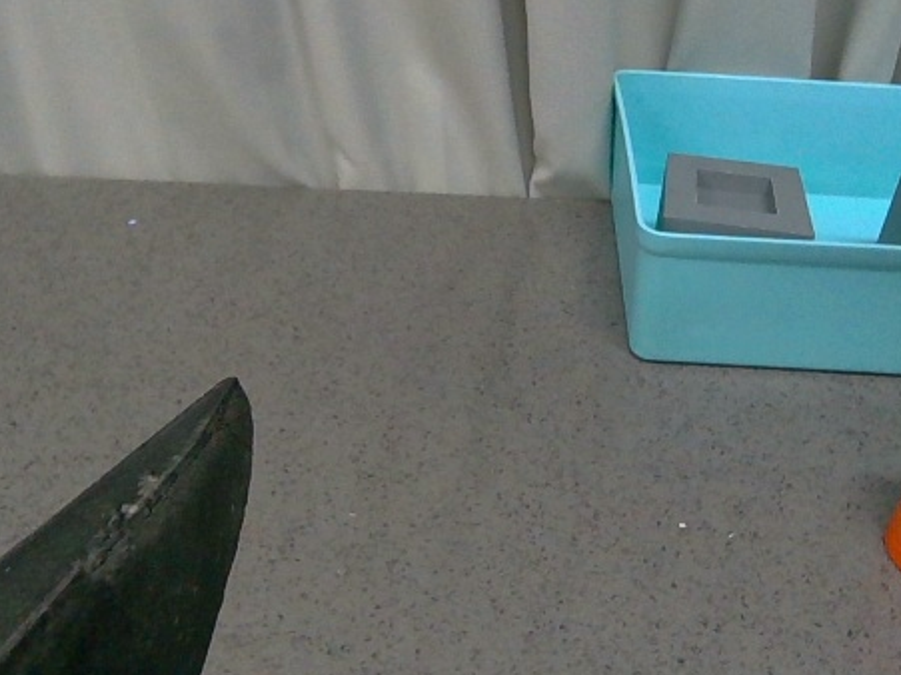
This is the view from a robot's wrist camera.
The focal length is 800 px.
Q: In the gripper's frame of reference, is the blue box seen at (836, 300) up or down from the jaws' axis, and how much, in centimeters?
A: You'd move 19 cm down.
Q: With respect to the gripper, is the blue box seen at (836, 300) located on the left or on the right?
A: My answer: right.
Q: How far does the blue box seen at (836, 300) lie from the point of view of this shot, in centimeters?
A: Approximately 46 cm.
